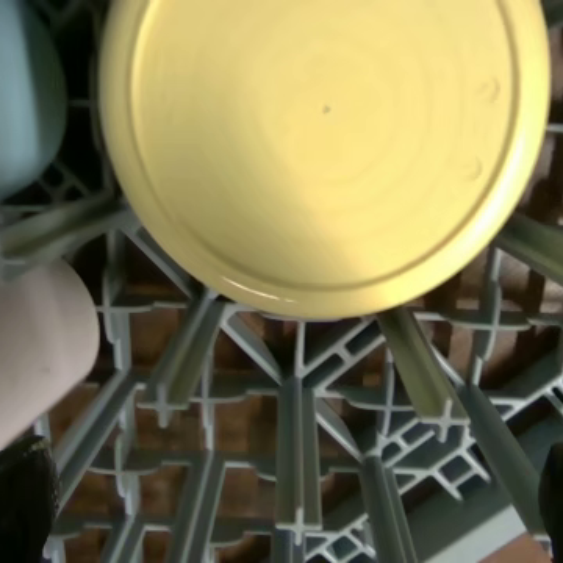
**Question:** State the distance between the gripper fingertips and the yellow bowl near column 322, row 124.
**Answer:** approx. 70 mm

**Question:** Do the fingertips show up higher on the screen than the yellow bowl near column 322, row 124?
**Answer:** no

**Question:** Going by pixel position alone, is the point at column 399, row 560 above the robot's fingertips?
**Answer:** no

